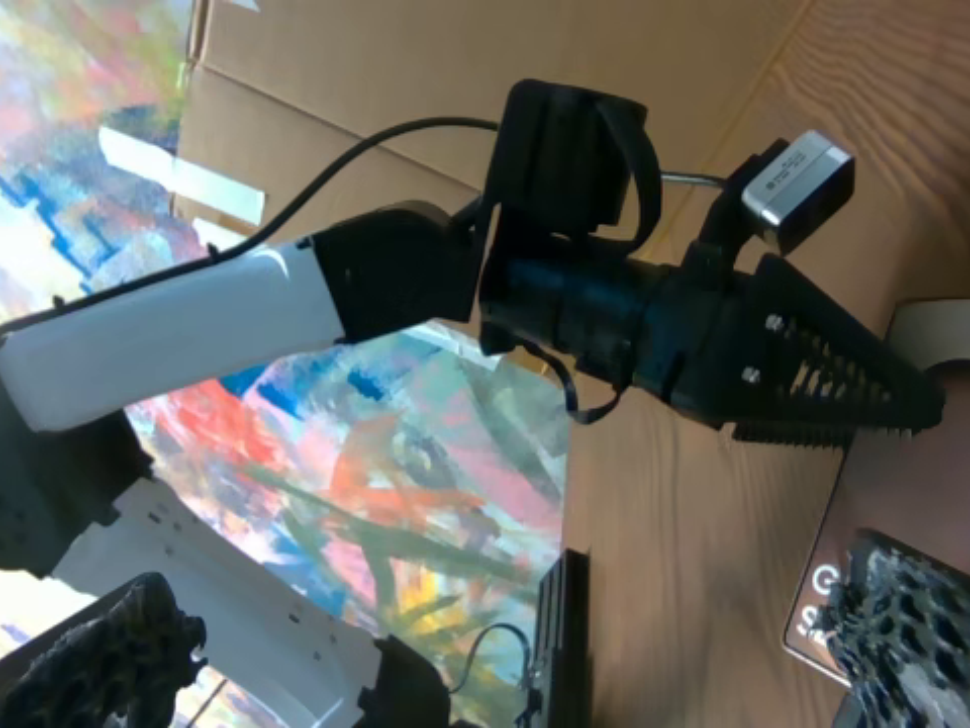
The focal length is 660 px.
Going 30 centimetres along the direction the fingers point: short of the phone at (956, 486) still? Reply YES or NO.
NO
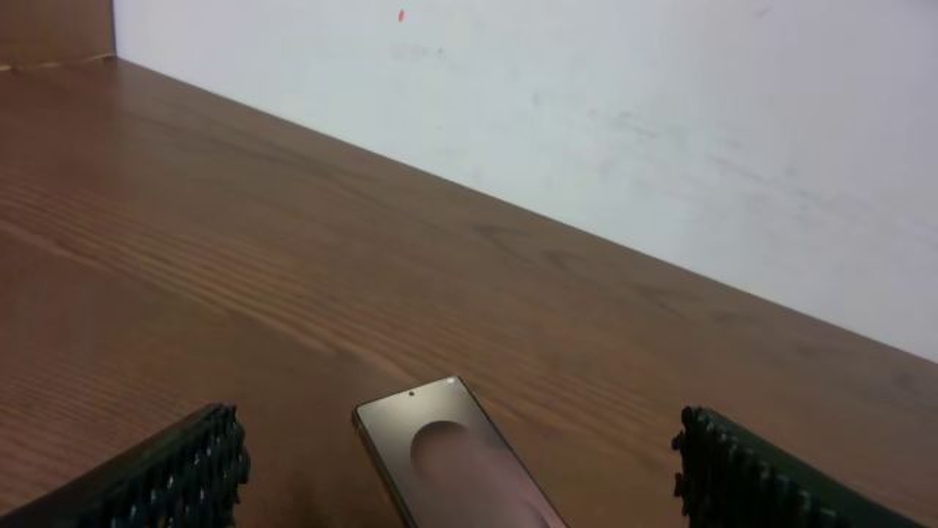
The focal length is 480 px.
Going 8 centimetres along the direction the fingers point: short of the phone at (460, 484) still? Reply YES or NO.
YES
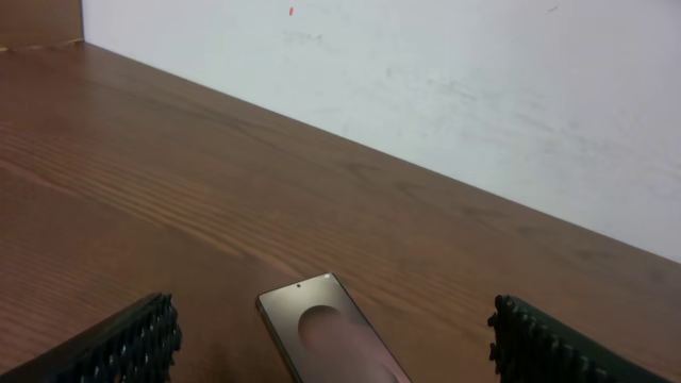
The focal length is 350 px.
Going 6.8 centimetres along the direction the fingers point: short of the phone at (334, 351) still? Reply YES or NO.
YES
